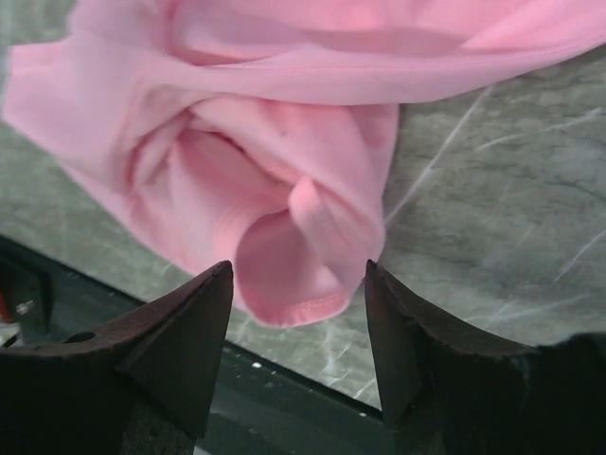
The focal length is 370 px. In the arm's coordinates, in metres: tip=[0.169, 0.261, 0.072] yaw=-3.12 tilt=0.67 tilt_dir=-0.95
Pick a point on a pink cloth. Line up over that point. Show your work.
Pink cloth: at (165, 106)
Going straight down, the gripper lands at: (314, 256)
Gap right in the image ≈ -0.060 m
Gap up in the image ≈ 0.062 m
Image right, in the arm's axes = (cos(yaw), sin(yaw)) = (cos(-3.12), sin(-3.12)) = (-1.000, -0.022)
Image up, in the arm's axes = (-sin(yaw), cos(yaw)) = (0.022, -1.000)
Move = gap right × image right + gap up × image up = -0.060 × (-1.000, -0.022) + 0.062 × (0.022, -1.000) = (0.061, -0.061) m
Target = tip + move = (0.169, 0.261) + (0.061, -0.061) = (0.230, 0.200) m
Length of the move = √(0.061² + (-0.061)²) = 0.086 m
Lined up before the move (within 0.02 m)? 0.086 ≥ 0.02, so no
